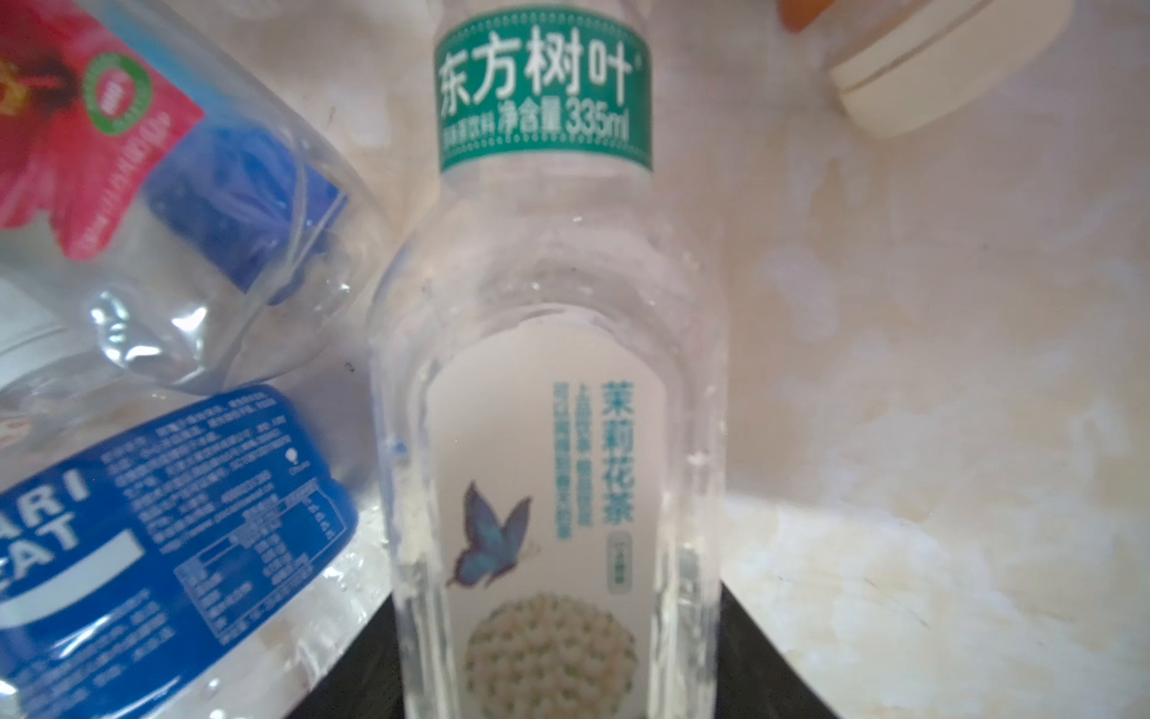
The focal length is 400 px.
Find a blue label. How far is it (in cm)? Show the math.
Location: (169, 535)
Edge pixels: (93, 447), (217, 659)
Span in pixels = sqrt((217 - 93)^2 + (659 - 447)^2) = 246 px
Physical span: about 4.5 cm
Distance from the camera = focal length * physical span / span in pixels = 400 * 4.5 / 246 = 7.3 cm
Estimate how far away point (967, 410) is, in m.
0.104
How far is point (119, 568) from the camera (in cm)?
7.3
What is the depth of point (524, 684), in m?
0.055
